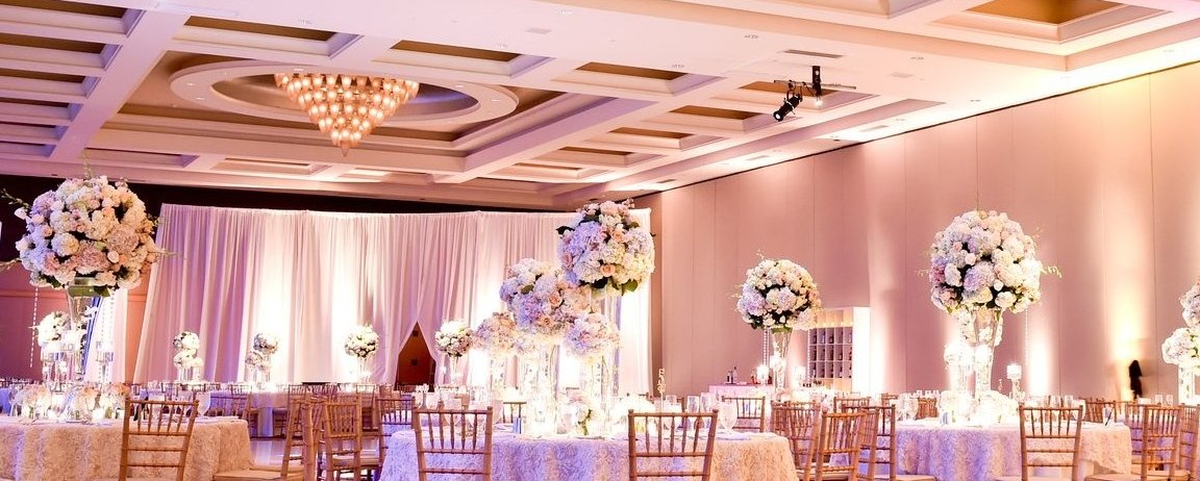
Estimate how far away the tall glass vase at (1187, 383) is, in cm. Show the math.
Edge pixels: (1188, 368), (1189, 404)
Actual span ≈ 26.7 cm
Span in the image = √((1189 − 1188)² + (404 − 368)²) = 36 px
Focal length ≈ 1320 px
Distance = focal length × actual span / span in the image = 1320 × 26.7 / 36 = 979.0 cm
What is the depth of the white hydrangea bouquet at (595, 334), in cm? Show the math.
Edge pixels: (563, 338), (620, 338)
Actual span ≈ 24.8 cm
Span in the image = 620 − 563 = 57 px
Distance = focal length × actual span / span in the image = 1320 × 24.8 / 57 = 574.3 cm
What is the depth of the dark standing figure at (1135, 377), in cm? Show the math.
Edge pixels: (1134, 359), (1136, 400)
Actual span ≈ 34.5 cm
Span in the image = √((1136 − 1134)² + (400 − 359)²) = 41 px
Distance = focal length × actual span / span in the image = 1320 × 34.5 / 41 = 1110.7 cm
